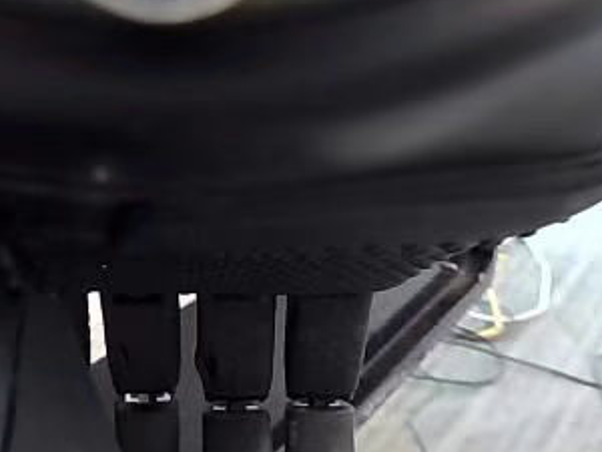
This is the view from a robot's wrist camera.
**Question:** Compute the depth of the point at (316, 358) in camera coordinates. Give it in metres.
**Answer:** Approximately 0.135 metres.

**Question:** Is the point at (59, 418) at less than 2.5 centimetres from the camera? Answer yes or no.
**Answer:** No

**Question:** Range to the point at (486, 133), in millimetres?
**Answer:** Depth: 63 millimetres.

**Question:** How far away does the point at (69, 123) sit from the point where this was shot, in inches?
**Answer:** 2.1 inches from the camera.

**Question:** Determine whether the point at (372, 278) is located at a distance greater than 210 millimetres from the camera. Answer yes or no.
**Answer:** No

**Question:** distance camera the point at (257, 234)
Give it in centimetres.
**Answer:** Maybe 6.8 centimetres.

